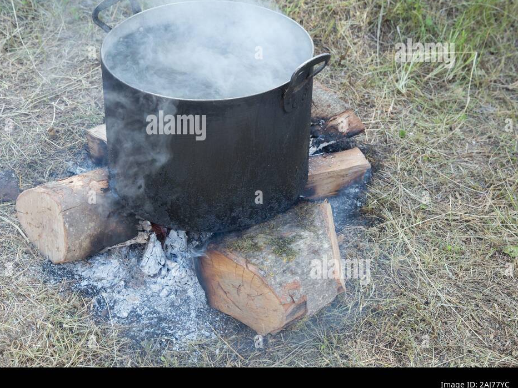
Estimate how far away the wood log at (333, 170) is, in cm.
327.9
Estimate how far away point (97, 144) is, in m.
3.430
